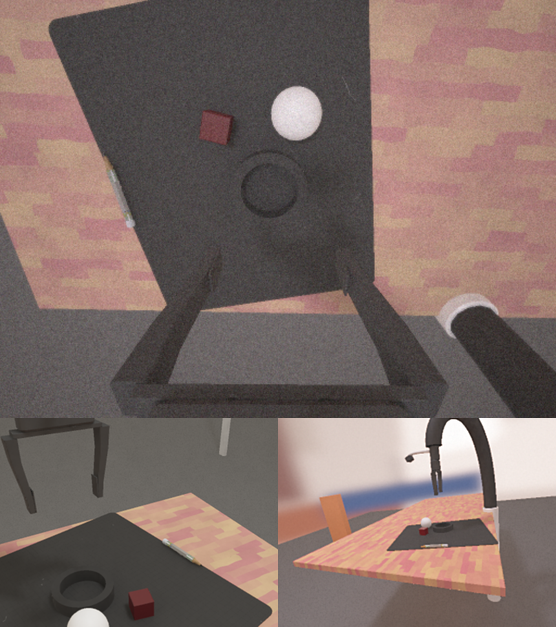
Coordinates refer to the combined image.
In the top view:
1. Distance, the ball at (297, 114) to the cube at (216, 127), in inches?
3.8
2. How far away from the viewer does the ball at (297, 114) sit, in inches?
10.7
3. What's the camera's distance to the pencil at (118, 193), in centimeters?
35.3
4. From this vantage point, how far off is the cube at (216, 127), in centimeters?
30.1
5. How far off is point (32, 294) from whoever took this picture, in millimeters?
1270
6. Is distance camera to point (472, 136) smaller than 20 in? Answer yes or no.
yes
